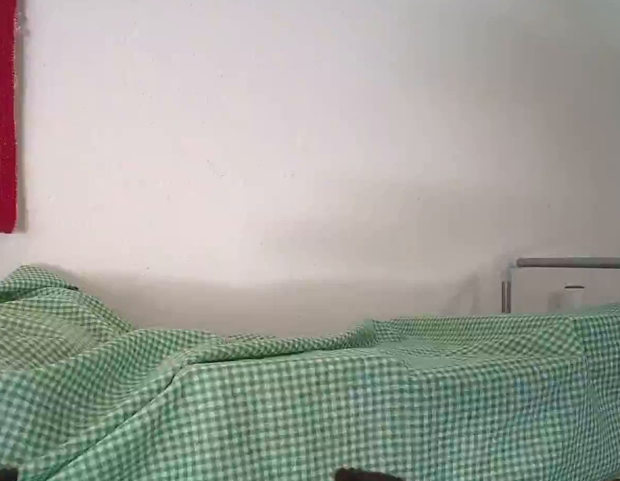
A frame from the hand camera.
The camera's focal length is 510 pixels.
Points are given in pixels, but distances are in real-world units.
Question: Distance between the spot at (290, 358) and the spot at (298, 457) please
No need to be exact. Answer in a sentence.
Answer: From the spot at (290, 358) to the spot at (298, 457) it is 7 cm.

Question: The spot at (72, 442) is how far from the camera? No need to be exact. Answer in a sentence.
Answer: In this image, the depth of the spot at (72, 442) is roughly 27 cm.

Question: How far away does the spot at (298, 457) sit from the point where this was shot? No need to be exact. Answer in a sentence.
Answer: The z-distance from the camera to the spot at (298, 457) is 32 cm.

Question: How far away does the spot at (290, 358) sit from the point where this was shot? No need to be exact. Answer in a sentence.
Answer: The z-distance from the camera to the spot at (290, 358) is 35 cm.

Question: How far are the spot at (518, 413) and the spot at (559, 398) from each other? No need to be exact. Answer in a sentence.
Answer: The distance separating the spot at (518, 413) and the spot at (559, 398) is roughly 4 cm.

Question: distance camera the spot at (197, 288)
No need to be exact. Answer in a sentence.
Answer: The z-distance from the camera to the spot at (197, 288) is 65 cm.

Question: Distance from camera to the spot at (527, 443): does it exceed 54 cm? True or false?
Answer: false

